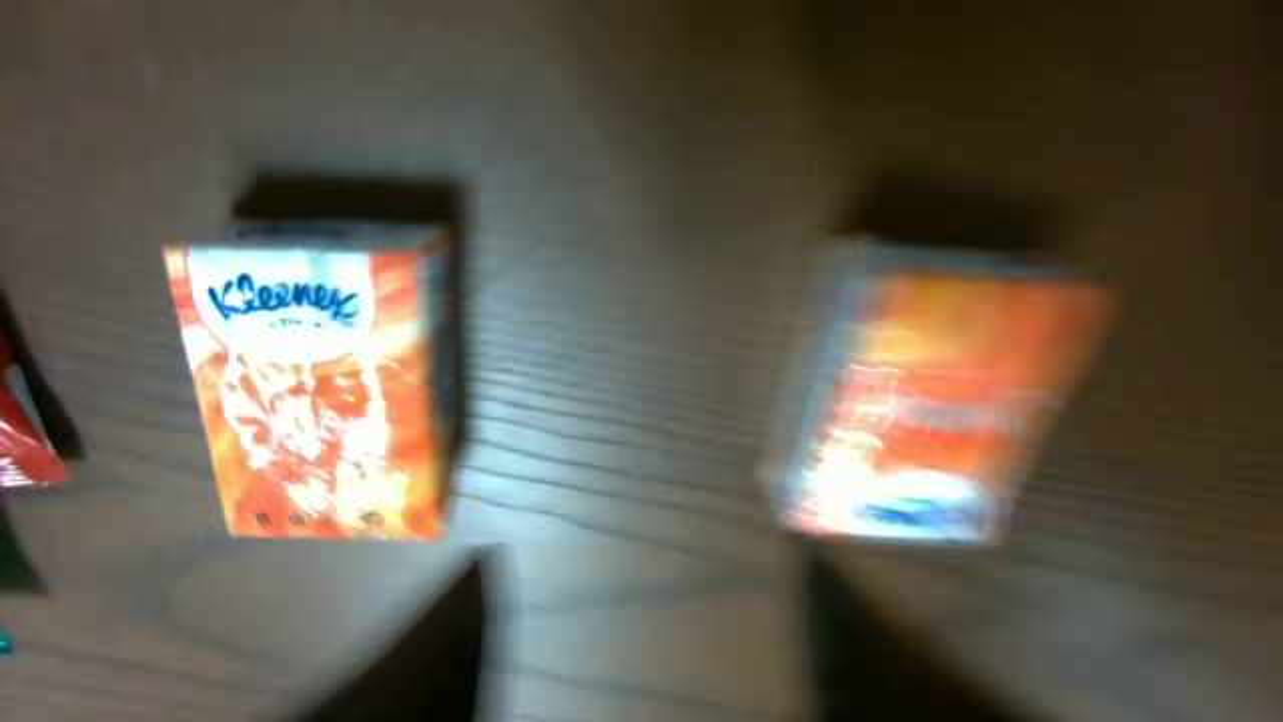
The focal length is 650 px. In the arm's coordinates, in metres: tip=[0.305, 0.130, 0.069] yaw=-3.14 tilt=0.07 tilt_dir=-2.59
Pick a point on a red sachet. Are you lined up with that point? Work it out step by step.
Red sachet: at (33, 468)
Going straight down, the gripper lands at: (618, 375)
Gap right in the picture ≈ -0.150 m
Gap up in the picture ≈ -0.022 m
Picture right, in the arm's axes = (cos(yaw), sin(yaw)) = (cos(-3.14), sin(-3.14)) = (-1.000, -0.002)
Picture up, in the arm's axes = (-sin(yaw), cos(yaw)) = (0.002, -1.000)
Move = gap right × picture right + gap up × picture up = -0.150 × (-1.000, -0.002) + (-0.022) × (0.002, -1.000) = (0.150, 0.022) m
Target = tip + move = (0.305, 0.130) + (0.150, 0.022) = (0.455, 0.152) m
Distance to move = √(0.150² + 0.022²) = 0.152 m
Lined up (within 0.02 m)? 0.152 ≥ 0.02, so no
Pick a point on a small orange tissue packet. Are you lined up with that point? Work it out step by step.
Small orange tissue packet: at (309, 299)
Going straight down, the gripper lands at: (618, 375)
Gap right in the picture ≈ -0.062 m
Gap up in the picture ≈ 0.029 m
Picture right, in the arm's axes = (cos(yaw), sin(yaw)) = (cos(-3.14), sin(-3.14)) = (-1.000, -0.002)
Picture up, in the arm's axes = (-sin(yaw), cos(yaw)) = (0.002, -1.000)
Move = gap right × picture right + gap up × picture up = -0.062 × (-1.000, -0.002) + 0.029 × (0.002, -1.000) = (0.062, -0.029) m
Target = tip + move = (0.305, 0.130) + (0.062, -0.029) = (0.367, 0.101) m
Distance to move = √(0.062² + (-0.029)²) = 0.068 m
Lined up (within 0.02 m)? 0.068 ≥ 0.02, so no
